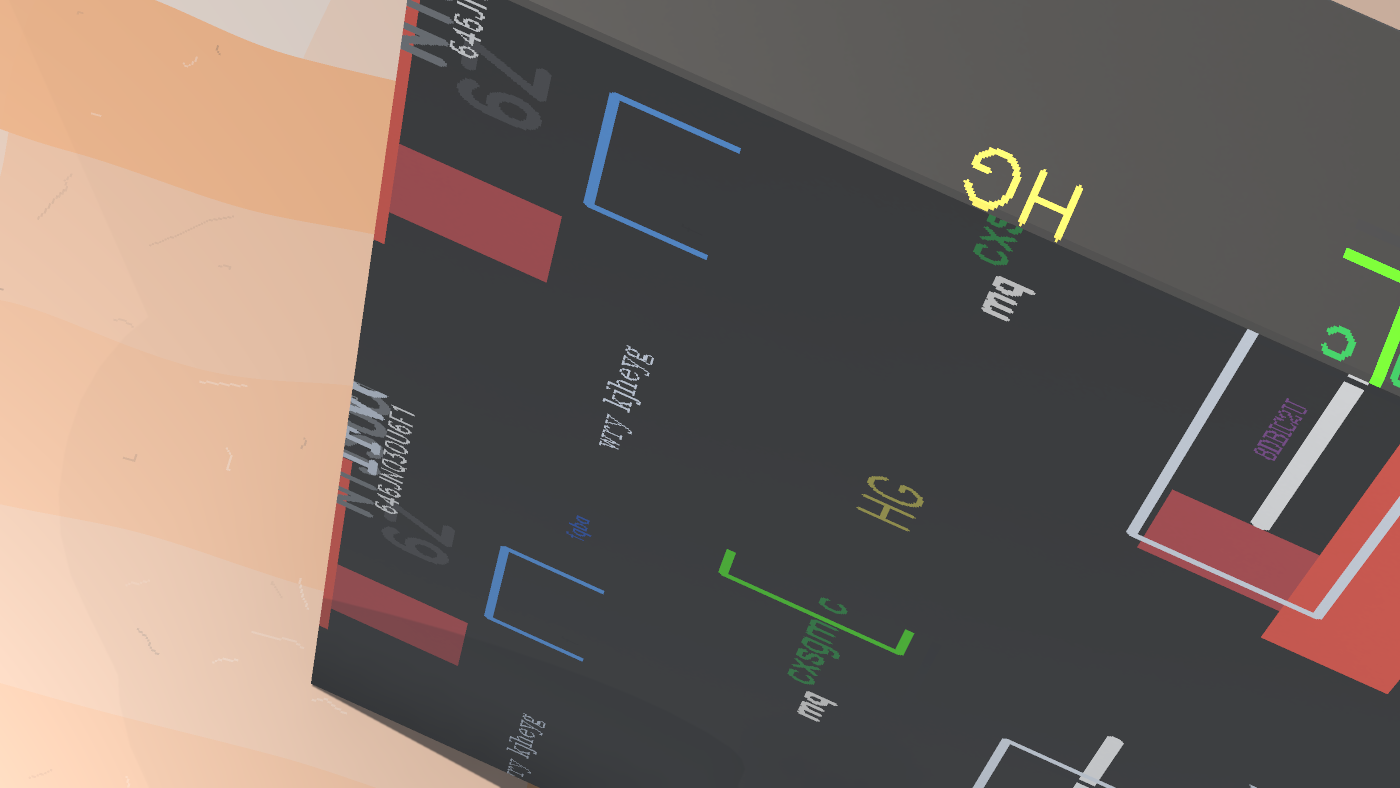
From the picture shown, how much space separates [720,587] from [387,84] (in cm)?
21.3

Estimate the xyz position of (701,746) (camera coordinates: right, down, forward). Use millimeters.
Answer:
(0, 64, 761)

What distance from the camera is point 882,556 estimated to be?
0.660m

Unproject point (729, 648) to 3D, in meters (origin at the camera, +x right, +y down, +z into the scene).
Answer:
(0.005, 0.043, 0.717)

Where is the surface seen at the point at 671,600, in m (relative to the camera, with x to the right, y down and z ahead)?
(-0.005, 0.035, 0.709)

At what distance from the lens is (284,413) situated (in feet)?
2.755

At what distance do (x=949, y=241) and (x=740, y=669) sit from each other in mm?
173

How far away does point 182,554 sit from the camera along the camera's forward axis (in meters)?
0.825

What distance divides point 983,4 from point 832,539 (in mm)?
123

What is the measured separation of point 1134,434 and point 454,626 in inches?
7.96

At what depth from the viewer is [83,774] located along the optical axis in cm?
80.4

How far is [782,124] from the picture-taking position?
0.557 meters

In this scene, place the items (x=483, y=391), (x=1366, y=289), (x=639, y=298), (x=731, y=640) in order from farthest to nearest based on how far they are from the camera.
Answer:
(x=731, y=640) → (x=483, y=391) → (x=639, y=298) → (x=1366, y=289)

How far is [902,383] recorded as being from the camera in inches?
23.90

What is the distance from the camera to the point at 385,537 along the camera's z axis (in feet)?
2.418

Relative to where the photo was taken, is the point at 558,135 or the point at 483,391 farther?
the point at 483,391

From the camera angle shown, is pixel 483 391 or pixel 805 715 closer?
pixel 483 391

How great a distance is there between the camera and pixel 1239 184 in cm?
56.1

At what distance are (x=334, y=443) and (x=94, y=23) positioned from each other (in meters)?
0.106

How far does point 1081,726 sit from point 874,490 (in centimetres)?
6.9

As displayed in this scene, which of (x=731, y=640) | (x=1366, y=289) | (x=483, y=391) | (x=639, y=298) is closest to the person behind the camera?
(x=1366, y=289)

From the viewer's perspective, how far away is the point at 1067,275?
561mm
